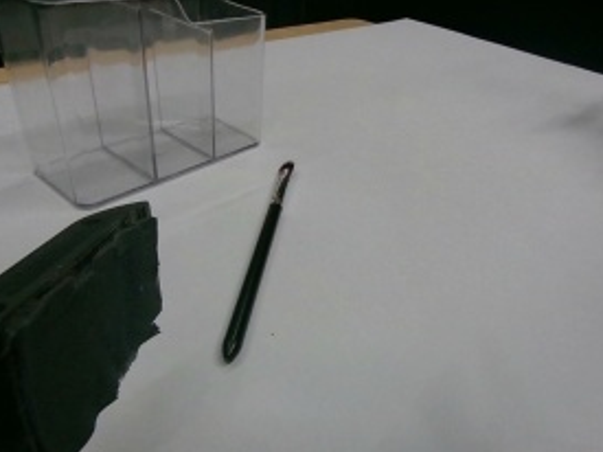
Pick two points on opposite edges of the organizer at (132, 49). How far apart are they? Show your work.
True size ≈ 13.2 cm
Edges: (13, 90), (261, 82)
Size in pixels = √((261 − 13)² + (90 − 82)²) = 248 px
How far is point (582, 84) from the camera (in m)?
0.55
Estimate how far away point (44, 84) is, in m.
0.21
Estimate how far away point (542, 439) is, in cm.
16.8
